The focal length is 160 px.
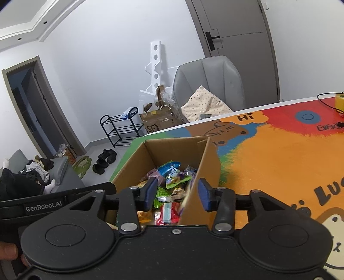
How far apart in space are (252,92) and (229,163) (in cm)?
181.1

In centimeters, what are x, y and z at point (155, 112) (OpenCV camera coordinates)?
(-23.2, -33.1, 179.0)

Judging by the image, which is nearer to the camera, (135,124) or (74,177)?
(74,177)

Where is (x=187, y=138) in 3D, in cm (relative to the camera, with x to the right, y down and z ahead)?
(2.0, -0.6, 30.3)

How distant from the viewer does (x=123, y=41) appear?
5.377ft

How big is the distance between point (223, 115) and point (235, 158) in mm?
234

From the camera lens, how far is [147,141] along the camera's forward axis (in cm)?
34.4

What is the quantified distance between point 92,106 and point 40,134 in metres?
1.677

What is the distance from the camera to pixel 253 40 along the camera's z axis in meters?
1.435

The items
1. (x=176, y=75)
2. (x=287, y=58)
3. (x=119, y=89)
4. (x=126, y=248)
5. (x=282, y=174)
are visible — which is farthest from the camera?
(x=119, y=89)

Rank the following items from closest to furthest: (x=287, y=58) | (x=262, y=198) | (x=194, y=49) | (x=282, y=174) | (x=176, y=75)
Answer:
1. (x=262, y=198)
2. (x=282, y=174)
3. (x=176, y=75)
4. (x=287, y=58)
5. (x=194, y=49)

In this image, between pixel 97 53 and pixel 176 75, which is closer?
pixel 176 75

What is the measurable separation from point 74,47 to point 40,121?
5.391 feet

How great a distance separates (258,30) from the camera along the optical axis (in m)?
1.347

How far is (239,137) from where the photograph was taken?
1.361ft

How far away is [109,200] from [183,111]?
98.2 cm

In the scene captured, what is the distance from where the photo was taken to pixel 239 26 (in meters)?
1.372

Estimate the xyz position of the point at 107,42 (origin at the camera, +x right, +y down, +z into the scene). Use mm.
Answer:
(-895, -1293, 1652)

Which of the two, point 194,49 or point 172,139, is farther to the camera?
point 194,49

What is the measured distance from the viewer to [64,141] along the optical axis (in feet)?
7.874

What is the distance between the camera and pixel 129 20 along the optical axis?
1.481 metres

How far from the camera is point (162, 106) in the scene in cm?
177.6

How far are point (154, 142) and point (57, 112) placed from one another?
2.726 meters
